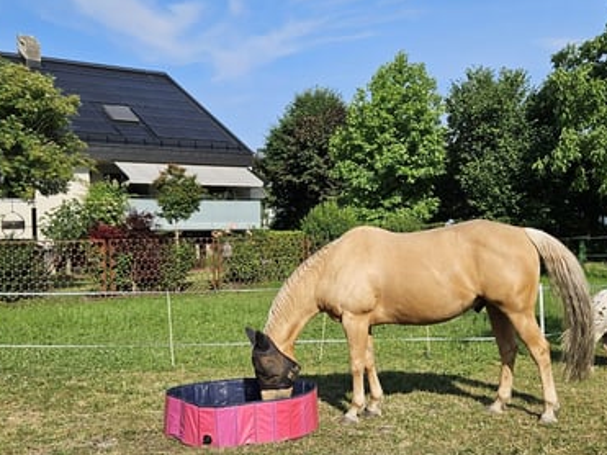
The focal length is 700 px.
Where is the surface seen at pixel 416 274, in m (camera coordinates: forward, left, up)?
(6.01, -0.98, -0.41)

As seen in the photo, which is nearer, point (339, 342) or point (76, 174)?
point (339, 342)

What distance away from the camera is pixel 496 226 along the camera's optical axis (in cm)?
616

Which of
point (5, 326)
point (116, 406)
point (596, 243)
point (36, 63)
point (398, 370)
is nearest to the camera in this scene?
point (116, 406)

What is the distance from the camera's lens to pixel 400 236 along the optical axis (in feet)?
20.7

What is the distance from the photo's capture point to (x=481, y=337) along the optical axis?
31.0 ft

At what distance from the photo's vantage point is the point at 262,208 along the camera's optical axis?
104 feet

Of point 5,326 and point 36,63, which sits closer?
point 5,326

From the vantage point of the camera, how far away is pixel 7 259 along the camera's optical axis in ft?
50.8

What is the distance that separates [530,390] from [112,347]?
5775 millimetres

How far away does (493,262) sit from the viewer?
19.4ft

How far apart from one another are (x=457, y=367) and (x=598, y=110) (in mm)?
14971

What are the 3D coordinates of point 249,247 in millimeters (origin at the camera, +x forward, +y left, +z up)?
(19026, 1430, -569)

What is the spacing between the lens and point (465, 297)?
236 inches

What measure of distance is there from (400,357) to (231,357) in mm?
2224

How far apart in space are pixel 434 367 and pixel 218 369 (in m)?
2.60

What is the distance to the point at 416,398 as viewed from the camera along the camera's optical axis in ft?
21.7

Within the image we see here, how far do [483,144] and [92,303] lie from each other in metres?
18.7

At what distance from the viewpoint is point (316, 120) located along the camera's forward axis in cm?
3796

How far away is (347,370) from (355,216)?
1799 cm

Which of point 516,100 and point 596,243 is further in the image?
point 516,100

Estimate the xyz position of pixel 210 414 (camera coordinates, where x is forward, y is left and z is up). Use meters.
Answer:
(5.18, 0.69, -1.39)

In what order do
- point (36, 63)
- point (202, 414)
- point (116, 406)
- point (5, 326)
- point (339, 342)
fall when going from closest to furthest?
point (202, 414)
point (116, 406)
point (339, 342)
point (5, 326)
point (36, 63)
